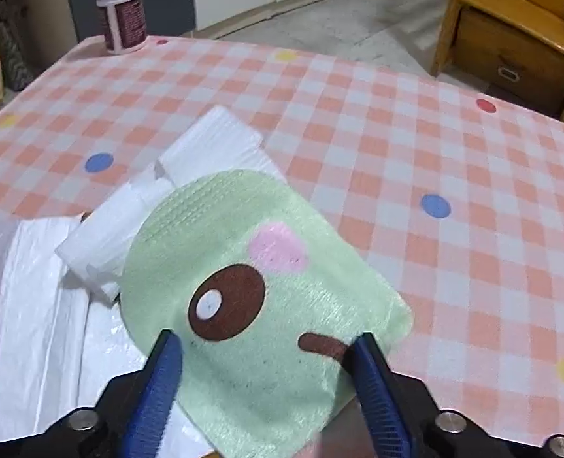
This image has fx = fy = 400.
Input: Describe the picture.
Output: A green cloth with a cartoon face lies on white tissue-like material on a pink and white checked surface with colored dots, with dark gripper fingers at the bottom edge.
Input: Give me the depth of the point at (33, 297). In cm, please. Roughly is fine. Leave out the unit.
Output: 13
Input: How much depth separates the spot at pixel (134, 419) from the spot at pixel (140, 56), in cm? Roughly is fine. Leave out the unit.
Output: 18
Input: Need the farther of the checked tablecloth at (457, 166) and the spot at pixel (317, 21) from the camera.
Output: spot at pixel (317, 21)
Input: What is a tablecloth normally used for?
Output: Covering and protecting a table
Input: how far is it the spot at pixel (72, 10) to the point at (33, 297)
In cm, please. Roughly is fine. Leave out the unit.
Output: 92
